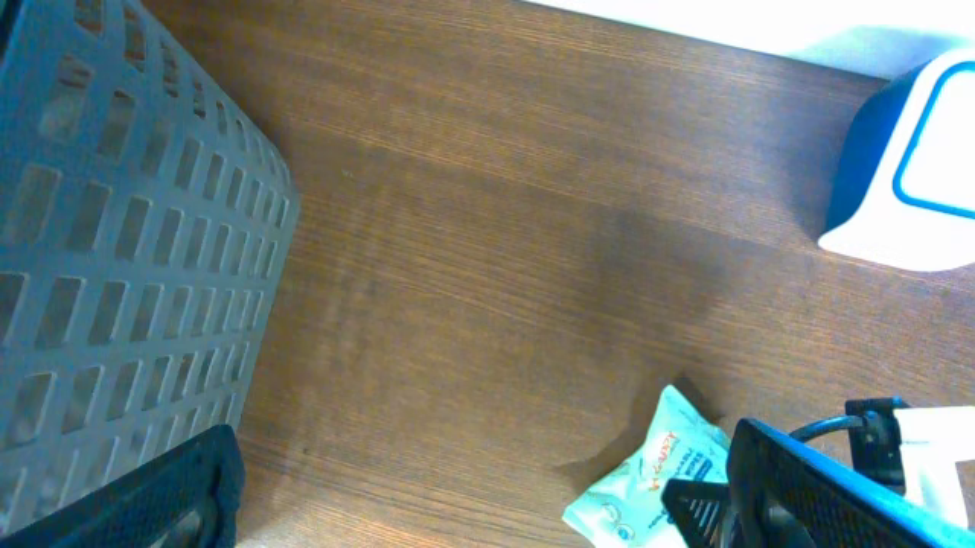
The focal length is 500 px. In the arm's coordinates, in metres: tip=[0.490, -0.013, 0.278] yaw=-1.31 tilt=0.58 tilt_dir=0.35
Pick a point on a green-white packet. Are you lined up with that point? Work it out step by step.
Green-white packet: pixel (617, 515)
Going straight down, the gripper lands at: (508, 364)
Error right in the picture ≈ 0.077 m
Error up in the picture ≈ -0.101 m
Picture right, in the arm's axes = (cos(yaw), sin(yaw)) = (cos(-1.31), sin(-1.31)) = (0.258, -0.966)
Picture up, in the arm's axes = (-sin(yaw), cos(yaw)) = (0.966, 0.258)
Move = error right * picture right + error up * picture up = 0.077 * (0.258, -0.966) + (-0.101) * (0.966, 0.258) = (-0.078, -0.100) m
Goal = tip + move = (0.490, -0.013) + (-0.078, -0.100) = (0.412, -0.113) m
Length of the move = sqrt((-0.078)^2 + (-0.100)^2) = 0.127 m
Lined up (within 0.02 m)? 0.127 >= 0.02, so no
